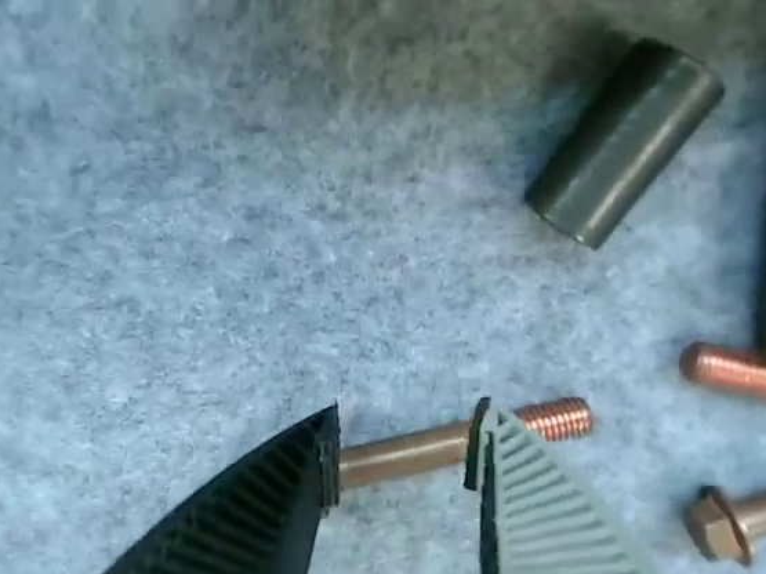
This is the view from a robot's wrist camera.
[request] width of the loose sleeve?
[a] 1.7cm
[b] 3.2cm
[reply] [a]
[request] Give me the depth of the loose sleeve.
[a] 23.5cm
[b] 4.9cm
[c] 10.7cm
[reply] [c]
